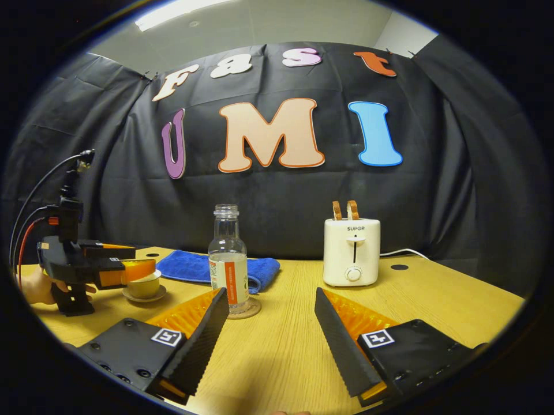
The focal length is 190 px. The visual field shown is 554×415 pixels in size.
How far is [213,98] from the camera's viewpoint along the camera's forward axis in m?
0.674

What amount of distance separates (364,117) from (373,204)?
36.5 cm

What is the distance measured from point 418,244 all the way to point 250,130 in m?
0.780

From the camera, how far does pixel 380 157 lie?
53.9cm

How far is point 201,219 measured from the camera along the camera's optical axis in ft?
2.299

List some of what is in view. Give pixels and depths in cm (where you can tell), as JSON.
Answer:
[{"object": "wooden table", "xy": [426, 294]}, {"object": "white toaster", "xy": [352, 251], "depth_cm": 35.0}, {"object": "teacup", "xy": [143, 285], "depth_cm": 23.1}, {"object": "bottle", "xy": [228, 266], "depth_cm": 25.7}]

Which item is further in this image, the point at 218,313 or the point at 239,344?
the point at 239,344

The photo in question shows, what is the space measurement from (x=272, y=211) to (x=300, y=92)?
0.550 meters

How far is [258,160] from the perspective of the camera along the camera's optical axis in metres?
0.626

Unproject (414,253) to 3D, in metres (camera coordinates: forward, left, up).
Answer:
(0.534, -0.520, -0.195)

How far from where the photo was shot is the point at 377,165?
1.782 feet

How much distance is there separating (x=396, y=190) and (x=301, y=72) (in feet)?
2.233

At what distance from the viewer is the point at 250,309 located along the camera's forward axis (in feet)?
0.914

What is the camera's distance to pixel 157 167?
70.8 centimetres

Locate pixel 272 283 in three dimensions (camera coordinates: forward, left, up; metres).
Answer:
(0.421, 0.011, -0.214)

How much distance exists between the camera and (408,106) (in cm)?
50.5

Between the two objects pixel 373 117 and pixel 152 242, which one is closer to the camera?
pixel 373 117

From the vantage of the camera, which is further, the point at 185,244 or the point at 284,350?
the point at 185,244
